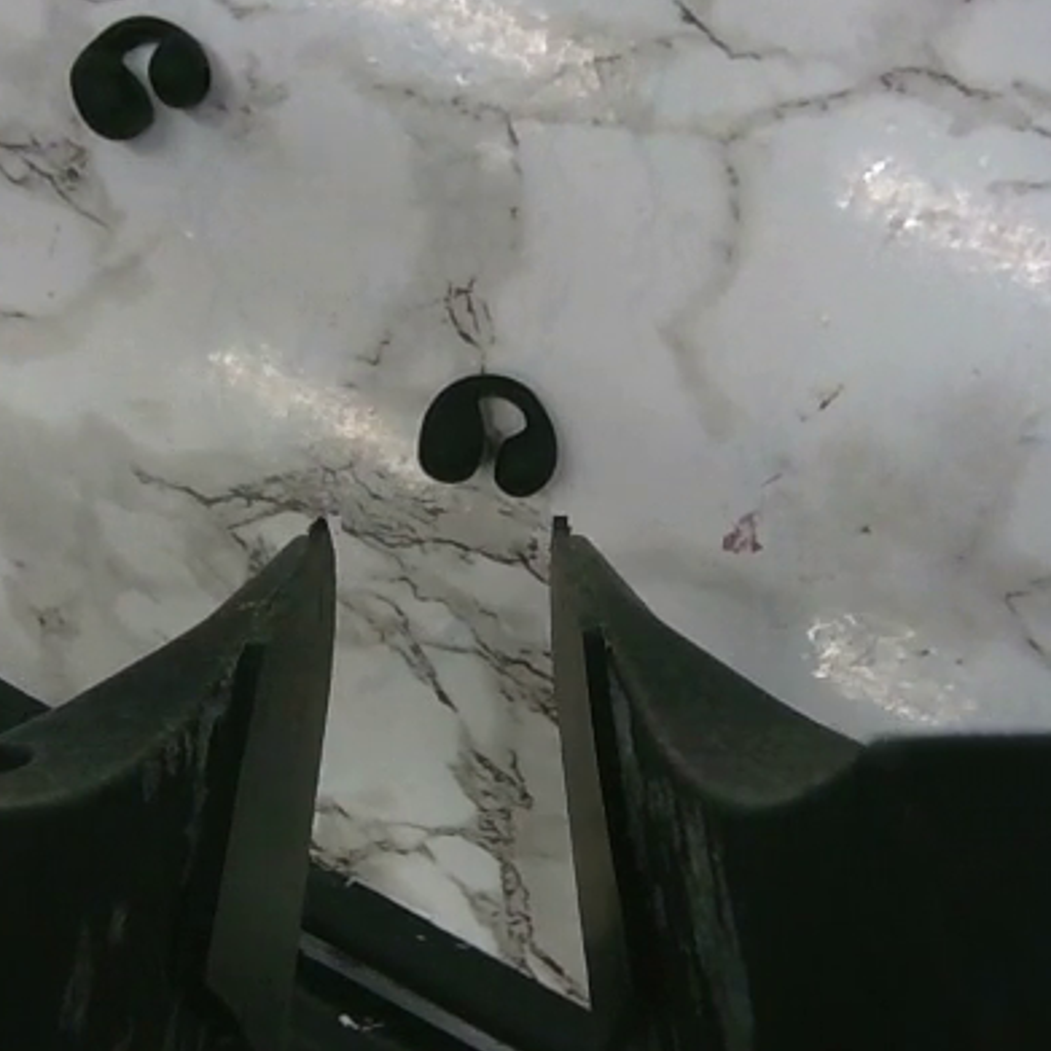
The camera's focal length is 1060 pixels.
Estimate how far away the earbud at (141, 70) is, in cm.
20.4
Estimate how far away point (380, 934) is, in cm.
23.2
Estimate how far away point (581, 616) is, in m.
0.112
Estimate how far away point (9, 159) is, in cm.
22.1
